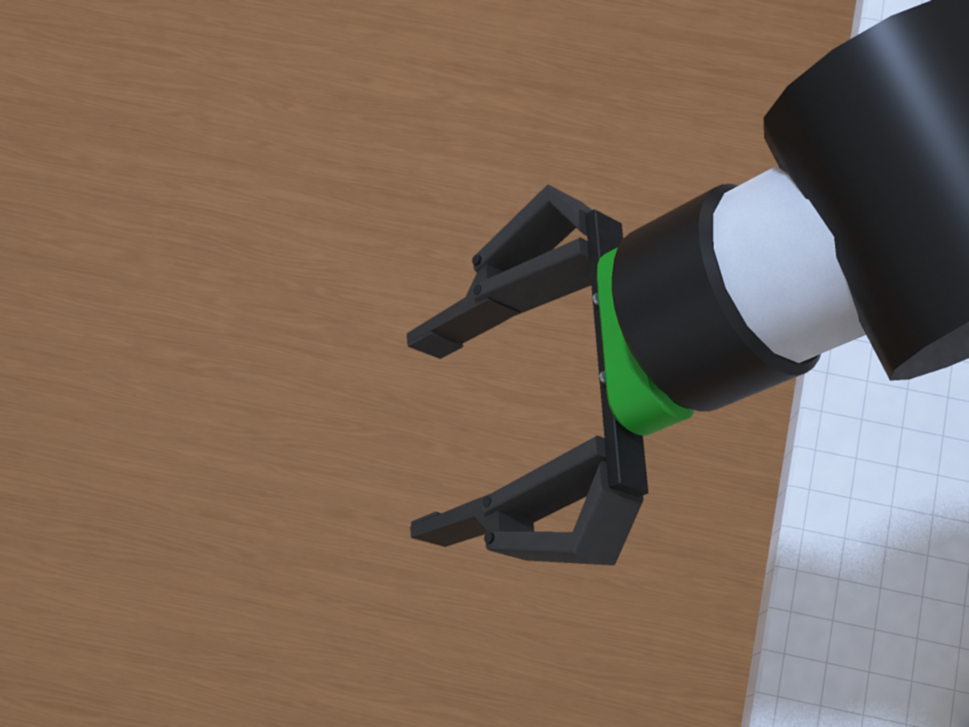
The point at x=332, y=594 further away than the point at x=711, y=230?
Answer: Yes
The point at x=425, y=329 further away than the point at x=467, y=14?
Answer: No
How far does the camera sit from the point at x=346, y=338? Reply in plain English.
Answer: Seen from the camera, the point at x=346, y=338 lies at a depth of 156 cm.
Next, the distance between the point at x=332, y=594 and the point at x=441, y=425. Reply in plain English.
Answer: Measured point to point, the point at x=332, y=594 and the point at x=441, y=425 are 22 cm apart.
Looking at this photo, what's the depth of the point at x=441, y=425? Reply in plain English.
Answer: The camera is separated from the point at x=441, y=425 by 153 cm.
